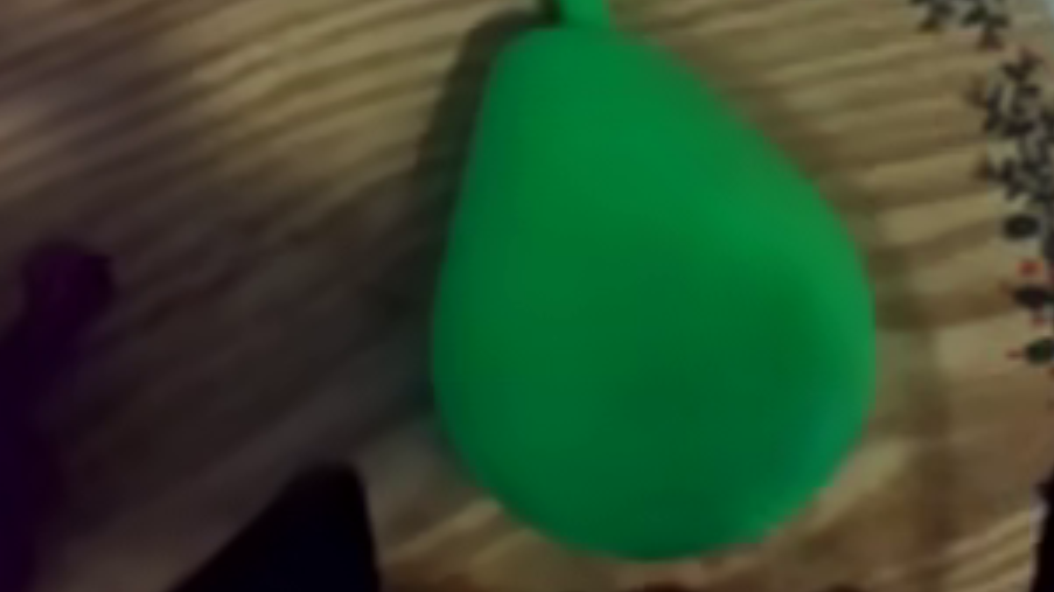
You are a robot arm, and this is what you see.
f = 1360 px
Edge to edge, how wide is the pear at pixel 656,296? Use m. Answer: 0.076 m
